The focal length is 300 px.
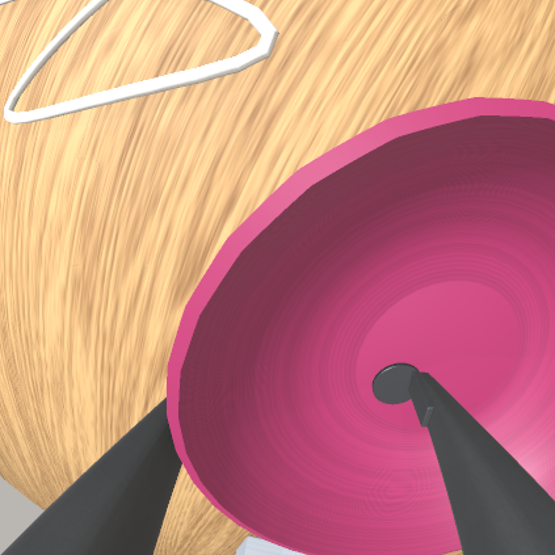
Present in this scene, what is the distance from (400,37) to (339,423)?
0.143 m

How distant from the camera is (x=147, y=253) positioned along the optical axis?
10.6cm

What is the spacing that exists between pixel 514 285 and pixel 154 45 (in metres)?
0.153

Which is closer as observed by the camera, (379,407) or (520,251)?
(520,251)

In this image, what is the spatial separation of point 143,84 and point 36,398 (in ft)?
0.680

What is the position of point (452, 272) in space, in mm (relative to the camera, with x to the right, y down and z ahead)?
(57, -3, 88)

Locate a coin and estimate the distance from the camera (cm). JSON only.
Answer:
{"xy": [394, 383], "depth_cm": 10.4}

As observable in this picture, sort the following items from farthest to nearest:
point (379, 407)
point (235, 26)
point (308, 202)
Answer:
point (379, 407) > point (235, 26) > point (308, 202)

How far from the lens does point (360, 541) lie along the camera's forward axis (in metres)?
0.093

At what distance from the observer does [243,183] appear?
9.3 centimetres

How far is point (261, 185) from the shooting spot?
0.093 metres

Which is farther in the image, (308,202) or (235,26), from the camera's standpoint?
(235,26)

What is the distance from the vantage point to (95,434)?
0.156 meters

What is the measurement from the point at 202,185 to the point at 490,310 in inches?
4.30

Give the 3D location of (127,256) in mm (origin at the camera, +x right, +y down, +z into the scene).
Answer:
(-58, -9, 108)

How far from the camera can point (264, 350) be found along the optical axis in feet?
0.281

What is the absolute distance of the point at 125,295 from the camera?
11.4cm

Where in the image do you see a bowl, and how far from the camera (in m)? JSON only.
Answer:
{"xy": [437, 284], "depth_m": 0.091}

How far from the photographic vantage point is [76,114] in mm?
91
